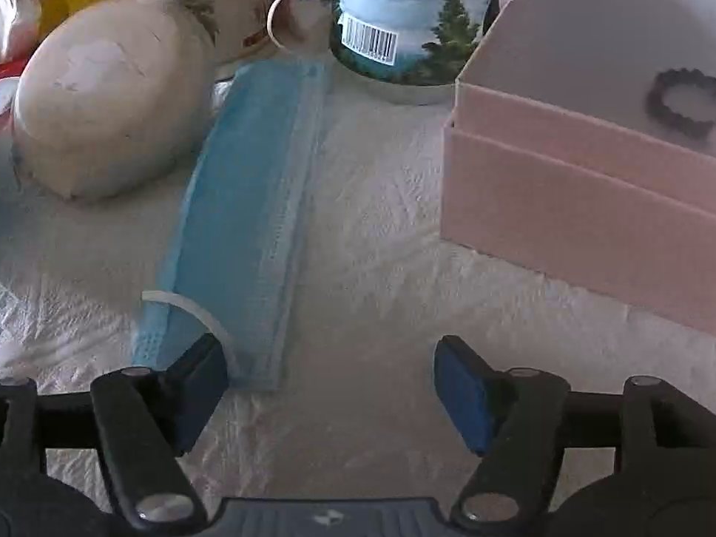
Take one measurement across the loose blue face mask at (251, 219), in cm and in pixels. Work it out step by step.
Actual size ~ 4.5 cm
Edges: (179, 208), (301, 228)
Size in pixels = sqrt((301 - 179)**2 + (228 - 208)**2) = 124 px
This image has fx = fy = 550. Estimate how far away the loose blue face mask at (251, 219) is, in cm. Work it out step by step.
Distance from the camera = focal length * actual size / size in pixels = 550 * 4.5 / 124 = 20.0 cm
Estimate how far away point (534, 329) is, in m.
0.167
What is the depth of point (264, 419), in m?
0.154
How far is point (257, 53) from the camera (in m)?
0.289
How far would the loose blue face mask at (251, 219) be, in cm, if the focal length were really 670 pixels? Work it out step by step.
Distance from the camera = focal length * actual size / size in pixels = 670 * 4.5 / 124 = 24.3 cm
